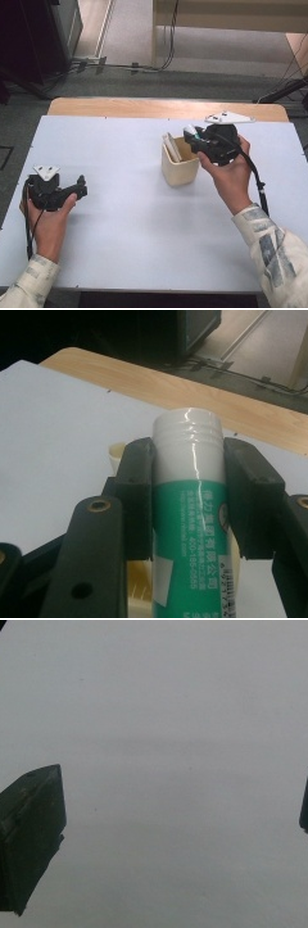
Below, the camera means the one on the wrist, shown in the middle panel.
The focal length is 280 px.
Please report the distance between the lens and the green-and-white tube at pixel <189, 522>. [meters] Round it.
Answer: The distance from the camera to the green-and-white tube at pixel <189, 522> is 0.09 m.
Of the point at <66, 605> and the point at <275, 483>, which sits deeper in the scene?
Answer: Looking at the point at <66, 605> and the point at <275, 483>, the one further back is the point at <275, 483>.
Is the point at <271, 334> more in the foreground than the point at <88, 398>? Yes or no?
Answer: No
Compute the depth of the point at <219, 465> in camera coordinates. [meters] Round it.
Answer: The z-distance from the camera to the point at <219, 465> is 0.10 m.
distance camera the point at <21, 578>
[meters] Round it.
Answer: The camera sees the point at <21, 578> at a depth of 0.06 m.
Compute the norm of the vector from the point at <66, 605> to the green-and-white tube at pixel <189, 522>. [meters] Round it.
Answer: Going straight from the point at <66, 605> to the green-and-white tube at pixel <189, 522> covers 0.05 m.
